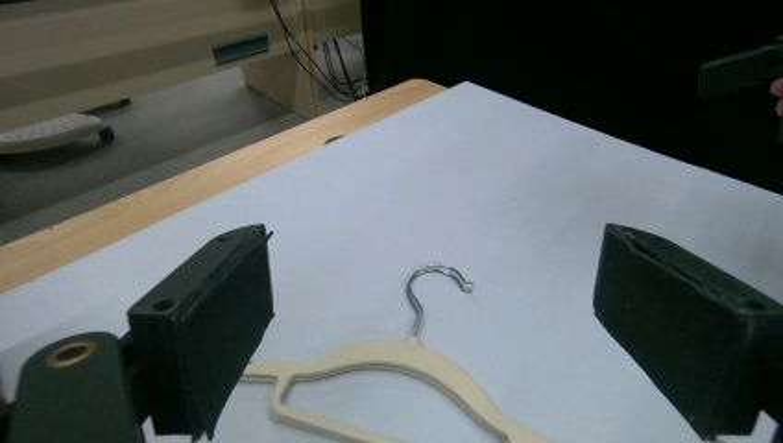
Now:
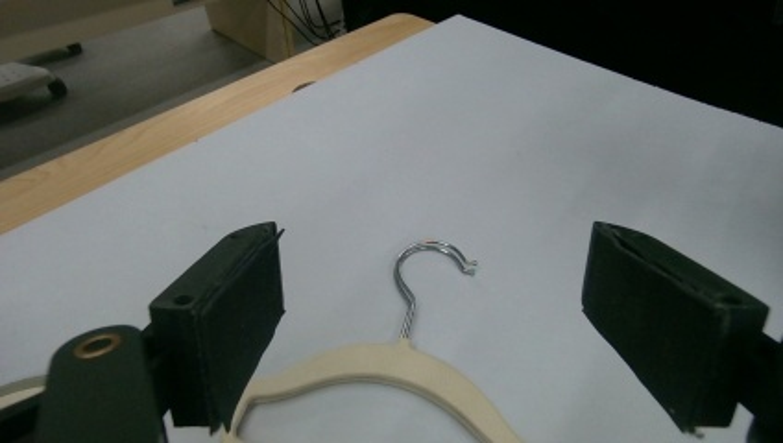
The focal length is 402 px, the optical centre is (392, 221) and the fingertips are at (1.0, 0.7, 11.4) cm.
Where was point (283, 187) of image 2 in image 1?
[314, 221]
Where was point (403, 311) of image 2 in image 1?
[412, 318]
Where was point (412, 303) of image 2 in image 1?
[420, 311]
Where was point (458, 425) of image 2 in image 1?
[456, 406]
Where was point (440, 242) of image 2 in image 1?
[443, 265]
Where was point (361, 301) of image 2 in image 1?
[378, 310]
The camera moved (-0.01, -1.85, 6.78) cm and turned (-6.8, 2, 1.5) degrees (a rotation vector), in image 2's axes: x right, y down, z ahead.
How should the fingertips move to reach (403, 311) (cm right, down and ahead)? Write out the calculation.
In image 1: (412, 318)
Lens distortion: small
Corrected for the turn = (412, 318) rotated by (6.8, -2, -1.5) degrees = (400, 268)
Shift in y = 268 - 311 = -43 px
Pixels from centre = 268 - 221 = 47 px
Depth = (focal length * move down - pixels from centre * move ahead) / shift = (402 * (-1.85) - 47 * 6.78) / (-43) = (-743.7 - 318.66) / (-43) = -1062.36 / (-43) = 24.7 cm
Right of the camera = (x - centre x) * depth / focal length = (403 - 392) * 24.7 / 402 = 0.7 cm
Down from the camera = (y - centre y) * depth / focal length = (311 - 221) * 24.7 / 402 = 5.5 cm
Offset = (right, down, depth) - fingertips = (0.7, 5.5, 24.7) - (1.0, 0.7, 11.4) = (-0.3, 4.8, 13.3) cm
Between the fingers? no
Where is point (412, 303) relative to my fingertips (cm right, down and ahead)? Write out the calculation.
In image 1: (420, 311)
Lens distortion: small
Corrected for the turn = (420, 311) rotated by (6.8, -2, -1.5) degrees = (407, 261)
Shift in y = 261 - 303 = -42 px
Pixels from centre = 261 - 221 = 40 px
Depth = (focal length * move down - pixels from centre * move ahead) / shift = (402 * (-1.85) - 40 * 6.78) / (-42) = (-743.7 - 271.2) / (-42) = -1014.9 / (-42) = 24.2 cm
Right of the camera = (x - centre x) * depth / focal length = (412 - 392) * 24.2 / 402 = 1.2 cm
Down from the camera = (y - centre y) * depth / focal length = (303 - 221) * 24.2 / 402 = 4.9 cm
Offset = (right, down, depth) - fingertips = (1.2, 4.9, 24.2) - (1.0, 0.7, 11.4) = (0.2, 4.2, 12.8) cm
Between the fingers? no
